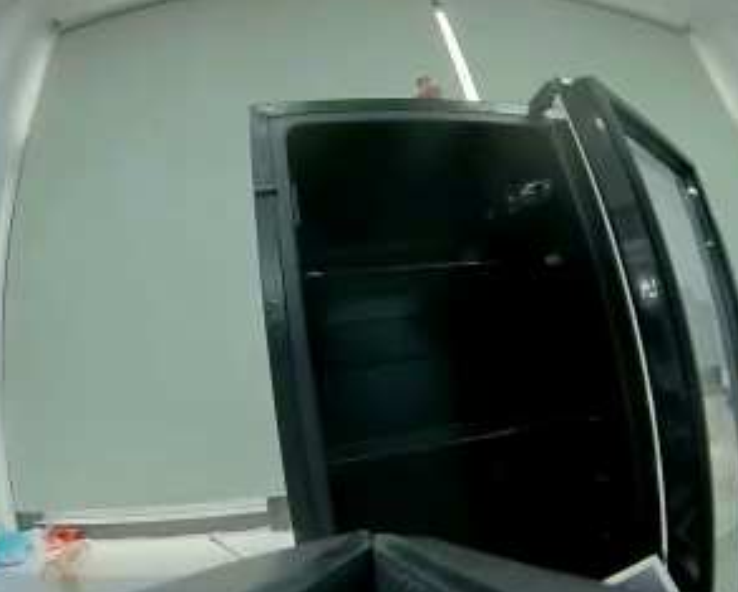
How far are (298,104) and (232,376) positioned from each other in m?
0.860

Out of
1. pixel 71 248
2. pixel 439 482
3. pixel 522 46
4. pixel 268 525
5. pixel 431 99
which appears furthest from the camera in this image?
pixel 522 46

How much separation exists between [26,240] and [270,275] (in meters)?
1.403

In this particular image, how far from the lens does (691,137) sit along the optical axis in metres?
1.575

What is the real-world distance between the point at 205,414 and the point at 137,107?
120.4 centimetres

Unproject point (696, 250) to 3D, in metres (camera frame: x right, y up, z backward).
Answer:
(0.571, 0.095, -0.550)

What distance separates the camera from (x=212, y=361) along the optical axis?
42.17 inches

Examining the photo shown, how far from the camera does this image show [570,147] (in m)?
0.432

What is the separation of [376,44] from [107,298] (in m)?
1.420

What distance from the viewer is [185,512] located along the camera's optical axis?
37.73 inches

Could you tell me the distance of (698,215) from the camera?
22.09 inches

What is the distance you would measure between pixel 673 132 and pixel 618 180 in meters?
1.849

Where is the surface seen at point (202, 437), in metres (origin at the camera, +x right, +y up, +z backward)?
(-0.490, -0.405, -1.009)

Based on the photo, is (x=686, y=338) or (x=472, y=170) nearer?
(x=686, y=338)

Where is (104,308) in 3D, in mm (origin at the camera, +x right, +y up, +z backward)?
(-848, -22, -1081)

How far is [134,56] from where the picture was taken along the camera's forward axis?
1377 millimetres

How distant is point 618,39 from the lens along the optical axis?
1694mm

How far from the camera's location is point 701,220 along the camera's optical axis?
0.559m

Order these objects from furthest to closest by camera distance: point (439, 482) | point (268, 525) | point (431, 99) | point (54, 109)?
1. point (54, 109)
2. point (268, 525)
3. point (439, 482)
4. point (431, 99)

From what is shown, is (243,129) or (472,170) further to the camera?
(243,129)

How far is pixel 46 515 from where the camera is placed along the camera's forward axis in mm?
879

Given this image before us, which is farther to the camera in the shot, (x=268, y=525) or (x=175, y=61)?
(x=175, y=61)

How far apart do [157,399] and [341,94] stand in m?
1.242
